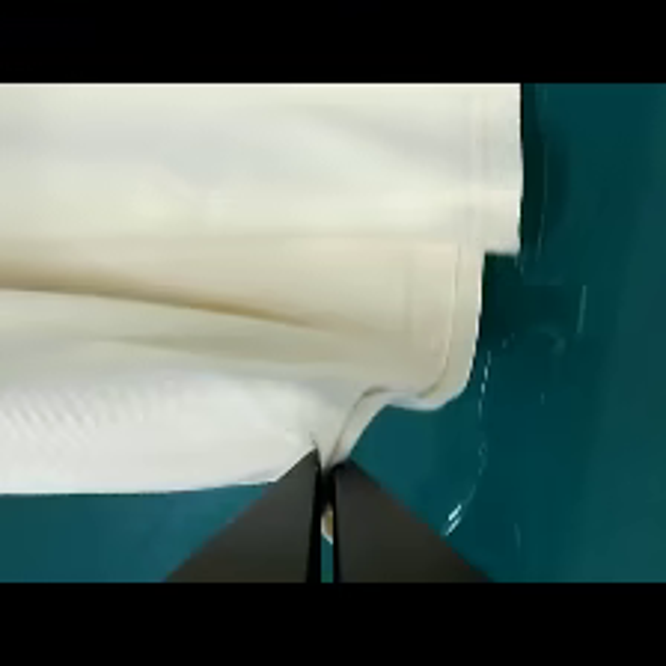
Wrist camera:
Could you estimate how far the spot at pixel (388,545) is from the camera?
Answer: About 11.7 centimeters.
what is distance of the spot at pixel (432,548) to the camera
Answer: The depth is 11.7 centimeters.
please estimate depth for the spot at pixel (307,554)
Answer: It's about 11.3 centimeters away.
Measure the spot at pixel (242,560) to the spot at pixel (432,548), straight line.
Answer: They're about 3.3 centimeters apart.
